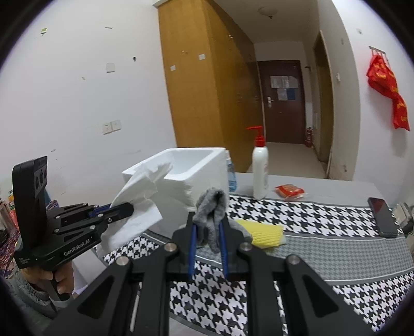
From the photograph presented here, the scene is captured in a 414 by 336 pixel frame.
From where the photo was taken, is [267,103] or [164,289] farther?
[267,103]

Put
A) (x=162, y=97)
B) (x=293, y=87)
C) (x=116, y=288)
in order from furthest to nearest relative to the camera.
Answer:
(x=293, y=87) → (x=162, y=97) → (x=116, y=288)

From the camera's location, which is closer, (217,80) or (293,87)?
(217,80)

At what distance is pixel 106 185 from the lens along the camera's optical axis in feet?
3.562

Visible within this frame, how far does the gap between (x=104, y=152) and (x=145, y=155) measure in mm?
435

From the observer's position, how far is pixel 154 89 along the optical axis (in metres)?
1.369

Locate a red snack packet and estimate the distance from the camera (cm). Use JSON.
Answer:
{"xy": [288, 191], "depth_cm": 39.7}

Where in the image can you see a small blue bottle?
[232, 178]

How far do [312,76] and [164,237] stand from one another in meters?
3.467

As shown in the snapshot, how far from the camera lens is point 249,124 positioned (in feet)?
7.700

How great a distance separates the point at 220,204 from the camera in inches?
4.18

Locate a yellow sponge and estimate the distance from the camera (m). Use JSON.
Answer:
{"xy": [264, 232], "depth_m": 0.281}

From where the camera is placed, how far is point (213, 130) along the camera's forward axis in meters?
1.510

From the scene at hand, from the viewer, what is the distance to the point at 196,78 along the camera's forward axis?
132.6 cm

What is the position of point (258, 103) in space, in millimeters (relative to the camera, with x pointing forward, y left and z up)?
(2972, -1076, 1524)

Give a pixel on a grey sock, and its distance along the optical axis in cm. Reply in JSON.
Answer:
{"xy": [211, 209], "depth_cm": 10.7}

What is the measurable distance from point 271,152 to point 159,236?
3.005 m

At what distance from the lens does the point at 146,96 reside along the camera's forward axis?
4.304 ft

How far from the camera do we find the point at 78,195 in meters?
0.867

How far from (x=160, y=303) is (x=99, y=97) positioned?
1357mm

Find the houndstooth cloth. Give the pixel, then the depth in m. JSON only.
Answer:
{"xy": [323, 219], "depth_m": 0.294}

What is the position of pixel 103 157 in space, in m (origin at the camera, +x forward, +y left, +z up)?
(1.037, 0.804, 0.146)

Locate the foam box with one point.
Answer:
(192,168)
